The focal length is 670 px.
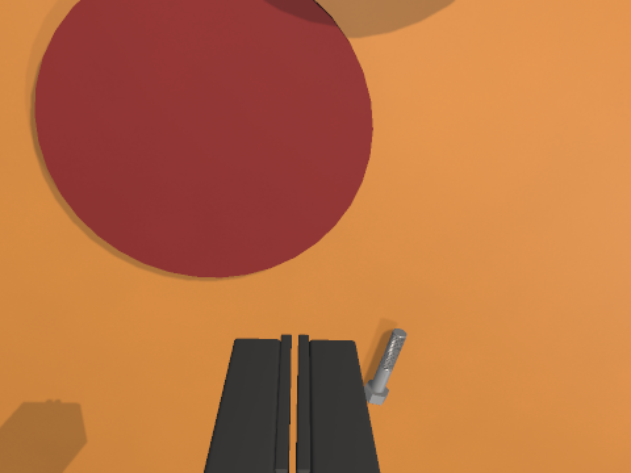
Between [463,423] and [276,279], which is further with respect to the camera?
[463,423]

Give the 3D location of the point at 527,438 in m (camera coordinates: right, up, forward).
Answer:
(0.079, -0.076, 0.253)

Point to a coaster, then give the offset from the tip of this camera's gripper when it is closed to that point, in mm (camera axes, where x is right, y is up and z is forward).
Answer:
(204, 128), offset (-28, 52, 81)

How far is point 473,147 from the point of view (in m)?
0.196

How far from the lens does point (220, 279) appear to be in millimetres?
214

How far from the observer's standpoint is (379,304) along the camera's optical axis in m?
0.221

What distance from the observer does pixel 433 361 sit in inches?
9.20

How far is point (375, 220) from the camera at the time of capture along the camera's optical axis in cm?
20.6

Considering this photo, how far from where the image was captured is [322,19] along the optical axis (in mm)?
173

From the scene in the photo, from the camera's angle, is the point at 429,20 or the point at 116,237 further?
the point at 116,237

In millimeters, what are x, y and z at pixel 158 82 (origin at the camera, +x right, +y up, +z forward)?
(-42, 41, 179)

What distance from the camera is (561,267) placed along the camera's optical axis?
8.54 inches

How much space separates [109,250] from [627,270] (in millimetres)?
165

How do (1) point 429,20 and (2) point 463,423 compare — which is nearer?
(1) point 429,20

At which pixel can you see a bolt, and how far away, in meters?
(385, 368), 0.226 meters

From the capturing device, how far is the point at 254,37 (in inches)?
6.87

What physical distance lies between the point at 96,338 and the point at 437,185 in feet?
0.402

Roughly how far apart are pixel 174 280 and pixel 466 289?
0.095 m

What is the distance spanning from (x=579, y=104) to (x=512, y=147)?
21 millimetres
